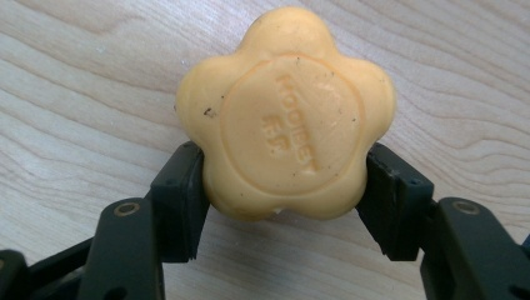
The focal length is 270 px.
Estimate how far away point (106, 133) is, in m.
0.108
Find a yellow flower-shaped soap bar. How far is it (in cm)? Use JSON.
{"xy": [284, 118], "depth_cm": 6.5}
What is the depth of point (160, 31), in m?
0.103
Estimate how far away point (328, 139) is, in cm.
6.7
